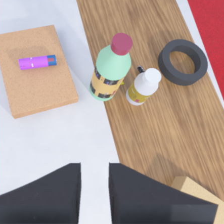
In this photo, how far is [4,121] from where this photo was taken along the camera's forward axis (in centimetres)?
37.9

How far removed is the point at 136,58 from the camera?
0.49 m

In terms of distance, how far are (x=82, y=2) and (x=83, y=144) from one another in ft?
1.16

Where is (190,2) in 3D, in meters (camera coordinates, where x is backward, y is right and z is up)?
(-1.780, 0.651, 0.909)

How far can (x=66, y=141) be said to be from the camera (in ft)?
1.29

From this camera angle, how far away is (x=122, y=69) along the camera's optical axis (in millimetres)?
327

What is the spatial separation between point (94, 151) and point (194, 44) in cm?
34.5

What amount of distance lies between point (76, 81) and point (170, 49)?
22.9 cm

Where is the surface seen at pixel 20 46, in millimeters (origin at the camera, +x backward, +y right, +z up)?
(-406, -189, 134)

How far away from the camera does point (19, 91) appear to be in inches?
14.85

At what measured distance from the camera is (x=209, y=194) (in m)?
0.38

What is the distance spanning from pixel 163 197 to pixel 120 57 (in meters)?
0.26

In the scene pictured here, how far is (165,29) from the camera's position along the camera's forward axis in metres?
0.54

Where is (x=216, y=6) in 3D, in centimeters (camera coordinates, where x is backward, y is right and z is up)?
(-182.6, 87.3, 88.8)

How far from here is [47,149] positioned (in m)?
0.38

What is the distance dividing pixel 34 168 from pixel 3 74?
0.620 feet

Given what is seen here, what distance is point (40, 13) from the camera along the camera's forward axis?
0.47m
